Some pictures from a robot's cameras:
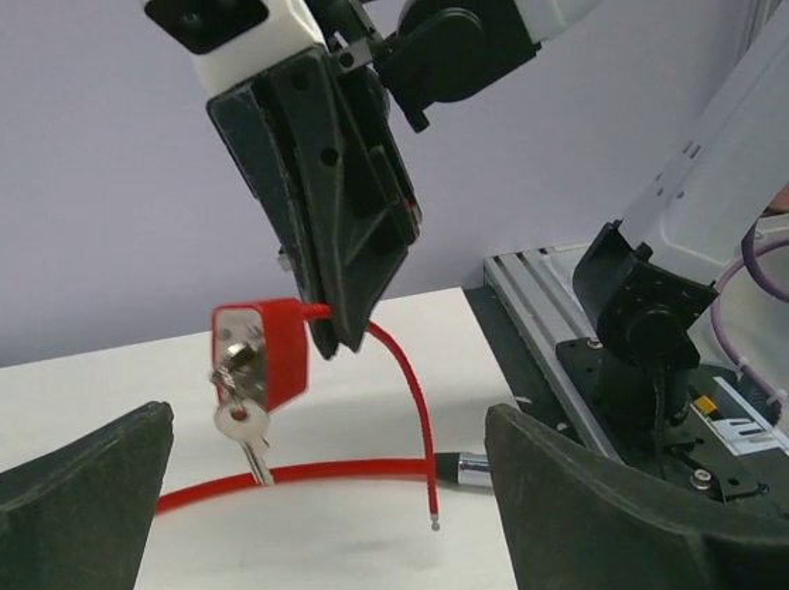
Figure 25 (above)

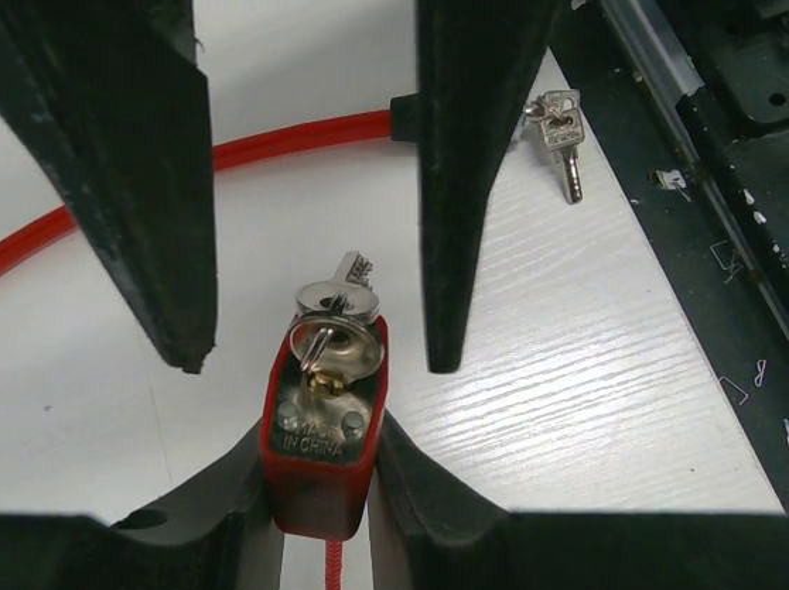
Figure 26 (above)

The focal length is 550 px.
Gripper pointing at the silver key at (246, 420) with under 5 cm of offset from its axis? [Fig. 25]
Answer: Yep.
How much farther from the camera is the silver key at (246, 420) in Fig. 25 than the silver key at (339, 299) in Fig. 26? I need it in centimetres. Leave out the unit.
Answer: 5.5
